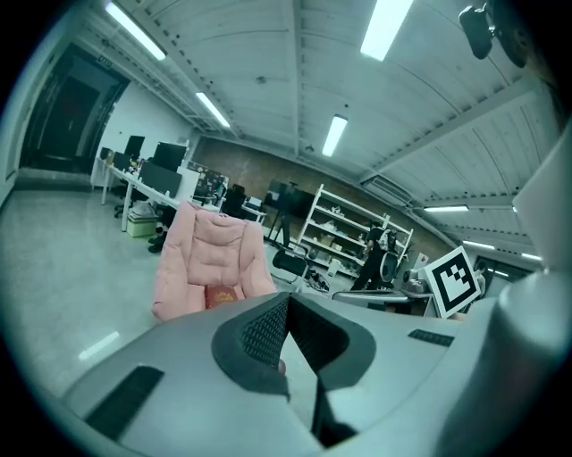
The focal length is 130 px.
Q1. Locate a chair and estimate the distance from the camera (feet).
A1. (210,260), 3 ft

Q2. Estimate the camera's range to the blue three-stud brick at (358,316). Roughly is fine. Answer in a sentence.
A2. I can't answer that: there isn't a blue three-stud brick in the photo.

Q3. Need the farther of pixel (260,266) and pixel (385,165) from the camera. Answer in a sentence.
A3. Pixel (385,165) is the more distant one.

